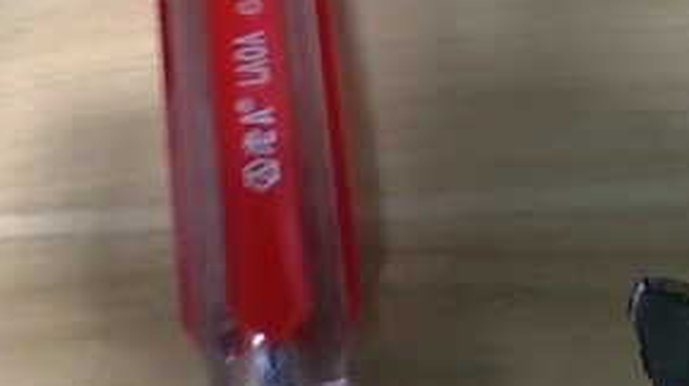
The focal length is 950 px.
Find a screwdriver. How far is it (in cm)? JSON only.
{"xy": [250, 51], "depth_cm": 12.2}
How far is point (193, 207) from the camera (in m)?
0.12
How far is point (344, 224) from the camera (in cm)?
12.3
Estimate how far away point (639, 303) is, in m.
0.10
